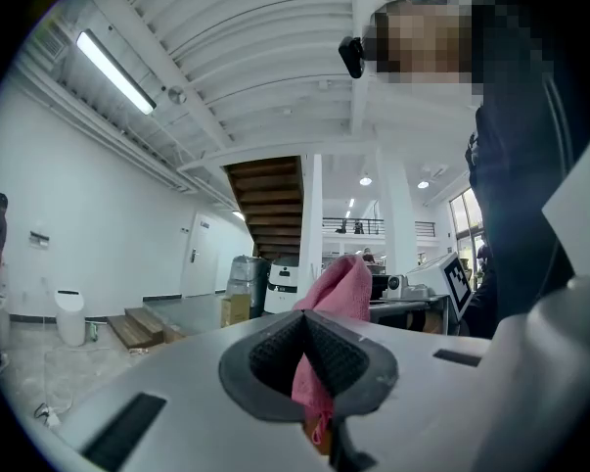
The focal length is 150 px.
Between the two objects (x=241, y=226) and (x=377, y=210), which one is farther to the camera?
(x=377, y=210)

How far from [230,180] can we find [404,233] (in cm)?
262.0

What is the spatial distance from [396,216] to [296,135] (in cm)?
145.9

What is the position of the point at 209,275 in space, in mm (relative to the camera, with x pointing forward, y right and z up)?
(3545, -2253, -1041)

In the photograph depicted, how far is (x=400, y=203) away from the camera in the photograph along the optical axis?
1180mm

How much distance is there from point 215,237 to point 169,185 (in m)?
1.81

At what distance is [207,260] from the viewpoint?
351.6cm

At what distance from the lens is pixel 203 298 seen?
121.09 inches

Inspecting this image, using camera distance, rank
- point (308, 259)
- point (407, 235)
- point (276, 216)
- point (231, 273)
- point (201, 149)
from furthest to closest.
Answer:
point (276, 216)
point (231, 273)
point (201, 149)
point (308, 259)
point (407, 235)

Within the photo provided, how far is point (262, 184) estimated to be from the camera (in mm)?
2410

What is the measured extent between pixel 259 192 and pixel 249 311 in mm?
2061

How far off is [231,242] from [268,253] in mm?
1524

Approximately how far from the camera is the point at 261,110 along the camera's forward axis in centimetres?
141.4

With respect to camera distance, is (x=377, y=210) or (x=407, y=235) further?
(x=377, y=210)

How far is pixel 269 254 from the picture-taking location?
3.61 meters

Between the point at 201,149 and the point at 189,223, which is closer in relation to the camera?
the point at 201,149

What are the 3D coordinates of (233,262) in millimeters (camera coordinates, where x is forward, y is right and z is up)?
(2536, -1112, -483)

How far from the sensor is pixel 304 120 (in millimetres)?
1545

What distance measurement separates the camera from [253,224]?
9.968ft

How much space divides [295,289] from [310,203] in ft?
4.08

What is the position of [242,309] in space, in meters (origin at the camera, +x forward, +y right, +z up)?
(1.951, -0.772, -1.070)

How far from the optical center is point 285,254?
3462 mm

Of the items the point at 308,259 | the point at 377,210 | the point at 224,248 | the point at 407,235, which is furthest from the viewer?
the point at 377,210
